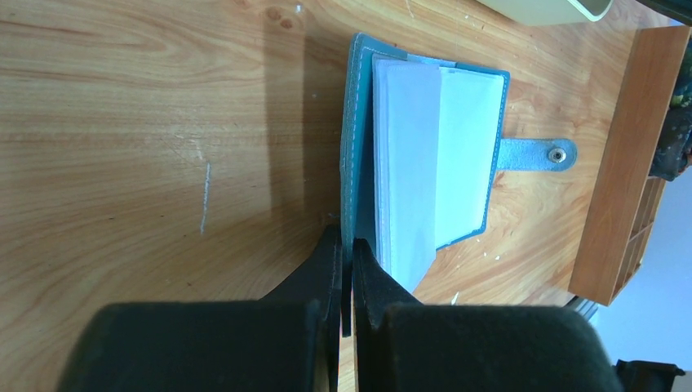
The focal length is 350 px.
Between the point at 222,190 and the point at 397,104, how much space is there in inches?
2.47

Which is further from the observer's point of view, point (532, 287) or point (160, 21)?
point (532, 287)

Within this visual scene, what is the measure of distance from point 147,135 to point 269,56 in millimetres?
45

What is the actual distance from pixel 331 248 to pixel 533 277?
0.32m

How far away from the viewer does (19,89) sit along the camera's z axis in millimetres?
76

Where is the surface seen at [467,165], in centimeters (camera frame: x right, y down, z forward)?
(6.4, -1.9, 19.5)

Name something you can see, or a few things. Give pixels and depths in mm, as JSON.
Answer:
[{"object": "card holder", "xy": [457, 147], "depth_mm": 181}]

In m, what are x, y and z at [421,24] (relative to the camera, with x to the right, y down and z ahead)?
(0.031, -0.079, 0.159)

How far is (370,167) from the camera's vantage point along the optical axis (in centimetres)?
11.8

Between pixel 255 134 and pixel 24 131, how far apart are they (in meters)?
0.06

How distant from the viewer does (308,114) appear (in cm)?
12.9

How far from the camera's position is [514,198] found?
11.12 inches

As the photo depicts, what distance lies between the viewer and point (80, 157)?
0.09 m

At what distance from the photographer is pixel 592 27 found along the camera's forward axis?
0.31 meters

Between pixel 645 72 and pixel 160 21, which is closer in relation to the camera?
pixel 160 21

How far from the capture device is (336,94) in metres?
0.14

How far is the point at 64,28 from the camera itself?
0.259ft

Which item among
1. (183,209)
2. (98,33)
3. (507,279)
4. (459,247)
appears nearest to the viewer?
(98,33)
